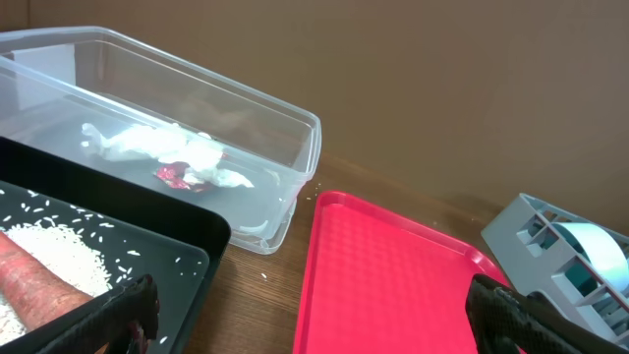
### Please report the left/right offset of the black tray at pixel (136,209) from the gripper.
Left by 16.6cm.

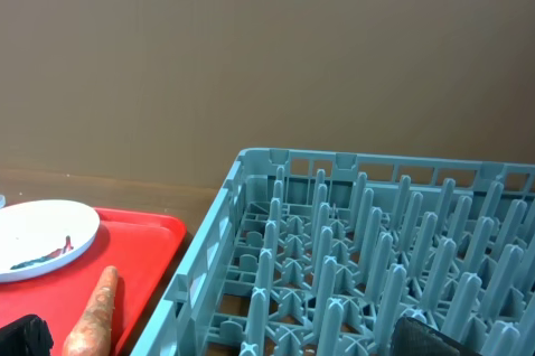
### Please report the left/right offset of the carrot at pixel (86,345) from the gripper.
Left by 10.6cm.

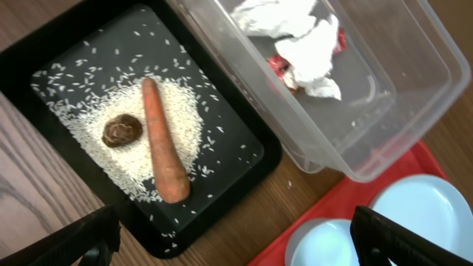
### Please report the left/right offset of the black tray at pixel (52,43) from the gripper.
Left by 19.8cm.

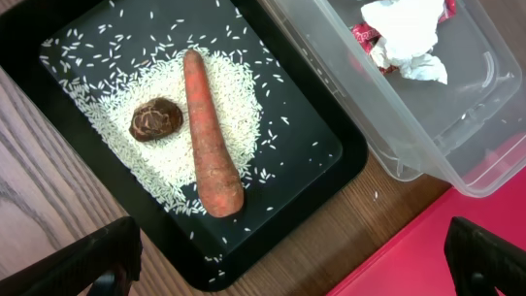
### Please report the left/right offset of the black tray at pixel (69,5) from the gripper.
Left by 18.6cm.

